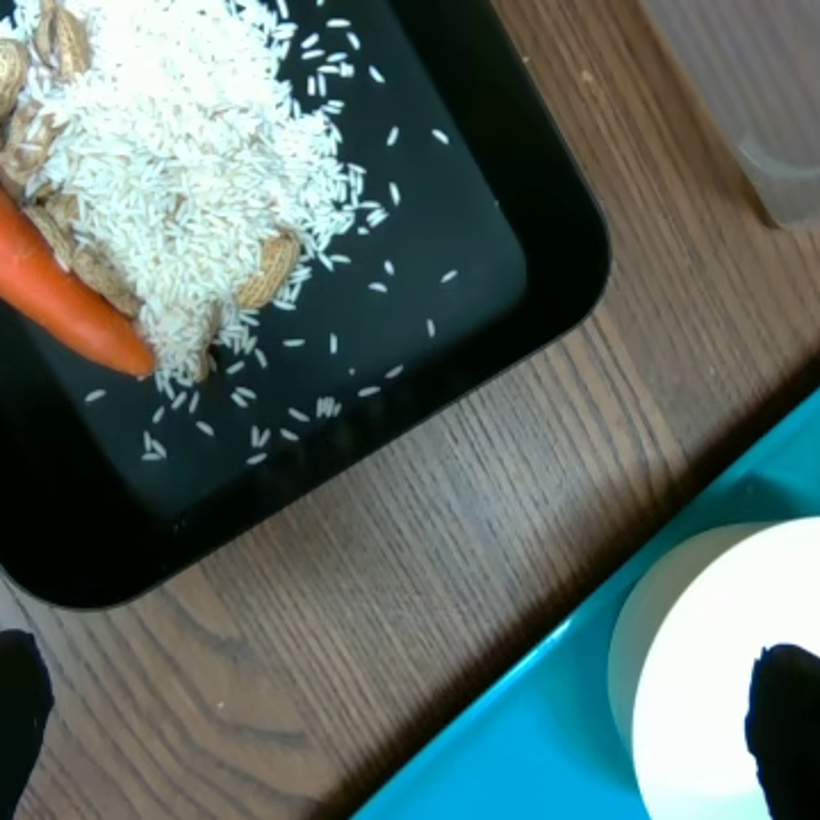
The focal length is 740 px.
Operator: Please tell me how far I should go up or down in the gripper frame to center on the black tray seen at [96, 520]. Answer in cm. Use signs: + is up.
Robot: -5.7
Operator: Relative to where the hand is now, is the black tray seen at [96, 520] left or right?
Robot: left
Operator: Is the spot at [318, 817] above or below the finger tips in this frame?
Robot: below
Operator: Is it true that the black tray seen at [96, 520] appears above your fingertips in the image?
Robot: yes
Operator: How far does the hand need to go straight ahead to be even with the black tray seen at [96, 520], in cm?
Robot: 11.7
